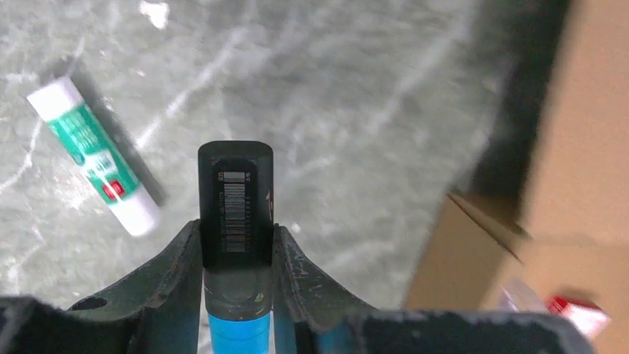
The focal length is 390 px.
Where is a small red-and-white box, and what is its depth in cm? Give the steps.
Pixel: (586, 314)
Edges: (555, 296), (602, 328)
Apparent span = √((602 - 555)² + (328 - 296)²) = 57 px
Physical span ≈ 4.3 cm
Depth = focal length · physical span / apparent span = 390 · 4.3 / 57 = 29.4 cm
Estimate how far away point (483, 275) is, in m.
0.198
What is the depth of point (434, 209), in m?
0.239
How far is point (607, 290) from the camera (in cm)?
29.7
